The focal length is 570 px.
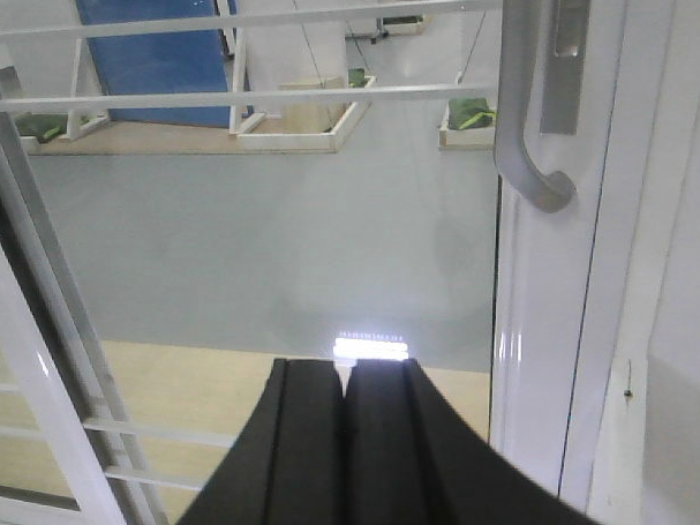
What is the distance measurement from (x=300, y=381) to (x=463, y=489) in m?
0.037

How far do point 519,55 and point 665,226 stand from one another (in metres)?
0.208

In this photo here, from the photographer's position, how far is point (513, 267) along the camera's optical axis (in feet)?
1.744

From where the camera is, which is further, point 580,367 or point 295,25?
point 580,367

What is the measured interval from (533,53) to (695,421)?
417 mm

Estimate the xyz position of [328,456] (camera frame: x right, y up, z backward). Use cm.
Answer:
(-0.3, -2.9, -8.5)

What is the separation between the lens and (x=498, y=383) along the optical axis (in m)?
0.610

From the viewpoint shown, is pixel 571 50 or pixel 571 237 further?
pixel 571 237

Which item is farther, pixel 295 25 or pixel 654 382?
pixel 654 382

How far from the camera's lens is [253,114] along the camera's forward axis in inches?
20.91

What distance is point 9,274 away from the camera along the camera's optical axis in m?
0.720

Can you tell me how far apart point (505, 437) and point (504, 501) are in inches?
24.41

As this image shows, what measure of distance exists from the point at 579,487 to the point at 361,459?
671 millimetres

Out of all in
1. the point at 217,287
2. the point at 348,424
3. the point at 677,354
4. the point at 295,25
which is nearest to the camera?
the point at 348,424

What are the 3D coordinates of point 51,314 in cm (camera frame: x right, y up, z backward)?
(-39.5, -6.9, -76.1)

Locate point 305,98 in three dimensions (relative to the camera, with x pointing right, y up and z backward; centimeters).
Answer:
(-4.0, 14.8, -51.0)

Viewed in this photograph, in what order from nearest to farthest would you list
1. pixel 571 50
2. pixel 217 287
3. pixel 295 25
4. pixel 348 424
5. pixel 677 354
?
pixel 348 424 < pixel 571 50 < pixel 295 25 < pixel 677 354 < pixel 217 287

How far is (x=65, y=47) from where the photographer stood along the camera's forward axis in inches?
21.66

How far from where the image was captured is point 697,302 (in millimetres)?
514

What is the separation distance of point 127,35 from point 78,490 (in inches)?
29.84

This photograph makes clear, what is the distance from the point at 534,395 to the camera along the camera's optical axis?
1.982 ft

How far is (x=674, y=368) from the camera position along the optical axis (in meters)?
0.555

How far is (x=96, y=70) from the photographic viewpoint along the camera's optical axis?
55.1 centimetres
